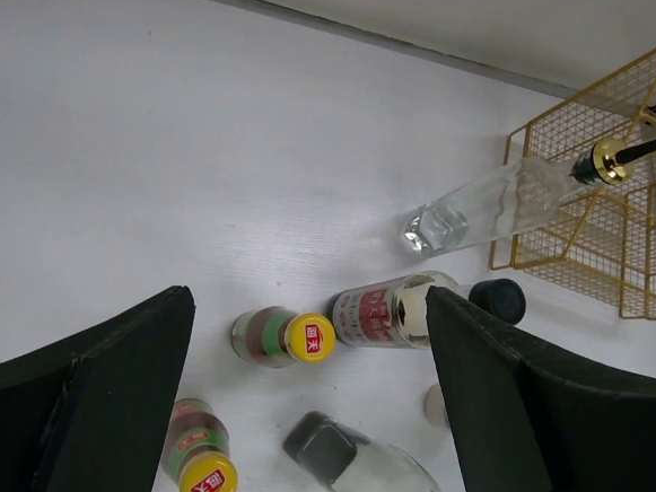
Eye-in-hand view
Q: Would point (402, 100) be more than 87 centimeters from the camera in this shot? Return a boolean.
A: false
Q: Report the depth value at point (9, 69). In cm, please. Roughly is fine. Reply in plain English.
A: That's 43 centimeters.
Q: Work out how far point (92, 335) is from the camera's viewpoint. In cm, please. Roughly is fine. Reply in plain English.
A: It's roughly 10 centimeters from the lens.
